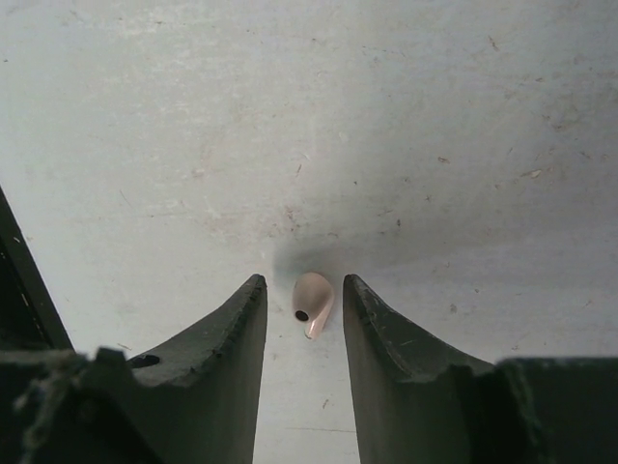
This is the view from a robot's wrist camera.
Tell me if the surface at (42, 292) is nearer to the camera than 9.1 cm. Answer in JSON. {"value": false}
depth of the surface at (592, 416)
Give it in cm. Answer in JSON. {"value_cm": 3.2}
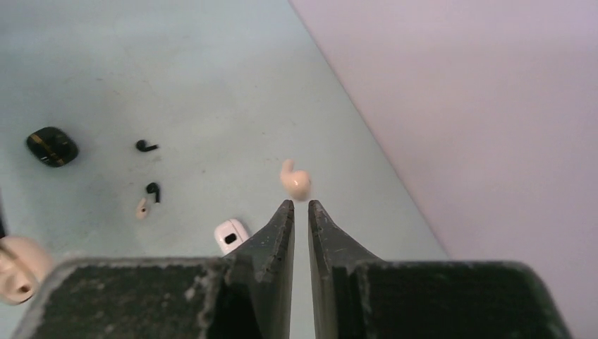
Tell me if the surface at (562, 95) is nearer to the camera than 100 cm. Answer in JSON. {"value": true}
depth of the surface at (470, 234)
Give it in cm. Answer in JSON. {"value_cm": 61.2}
